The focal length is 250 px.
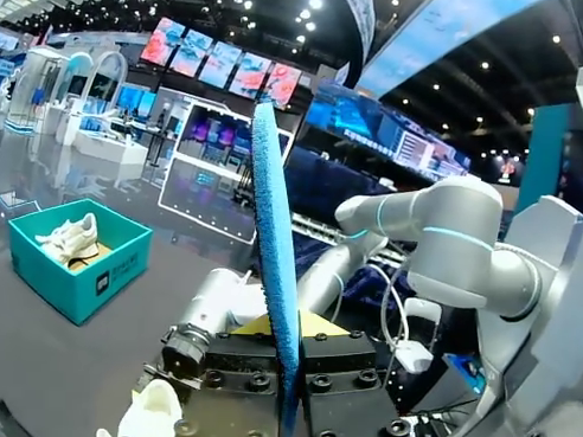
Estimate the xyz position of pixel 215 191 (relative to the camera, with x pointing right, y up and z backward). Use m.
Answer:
(-1.746, 0.619, -5.533)

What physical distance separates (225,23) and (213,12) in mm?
524

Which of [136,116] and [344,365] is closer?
[344,365]

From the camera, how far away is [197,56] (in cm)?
501.3

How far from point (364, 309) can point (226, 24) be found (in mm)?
6759

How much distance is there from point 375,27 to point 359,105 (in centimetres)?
293.4

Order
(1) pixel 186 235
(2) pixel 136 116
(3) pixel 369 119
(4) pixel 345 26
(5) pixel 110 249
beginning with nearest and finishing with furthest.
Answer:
(5) pixel 110 249, (3) pixel 369 119, (1) pixel 186 235, (4) pixel 345 26, (2) pixel 136 116

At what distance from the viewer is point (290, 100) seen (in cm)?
564.4

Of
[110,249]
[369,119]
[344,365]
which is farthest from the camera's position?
[369,119]

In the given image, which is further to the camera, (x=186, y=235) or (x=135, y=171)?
(x=135, y=171)

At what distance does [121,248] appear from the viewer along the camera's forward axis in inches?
20.43

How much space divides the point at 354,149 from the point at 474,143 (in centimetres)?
547.0

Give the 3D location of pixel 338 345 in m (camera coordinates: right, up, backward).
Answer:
(0.016, -0.045, -0.080)

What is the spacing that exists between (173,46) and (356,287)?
6500mm

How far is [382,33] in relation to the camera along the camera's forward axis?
3.604 metres

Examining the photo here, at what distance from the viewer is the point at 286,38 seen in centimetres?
476.5

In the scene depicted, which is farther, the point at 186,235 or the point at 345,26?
the point at 345,26

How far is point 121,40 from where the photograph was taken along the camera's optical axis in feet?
13.421

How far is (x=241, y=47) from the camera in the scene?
5.374 meters

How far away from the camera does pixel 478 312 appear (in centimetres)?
42.9

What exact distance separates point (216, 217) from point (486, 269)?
14.611 ft

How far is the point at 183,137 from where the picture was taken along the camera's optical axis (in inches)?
217.45

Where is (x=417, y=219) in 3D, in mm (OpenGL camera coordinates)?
(210, -2, -382)
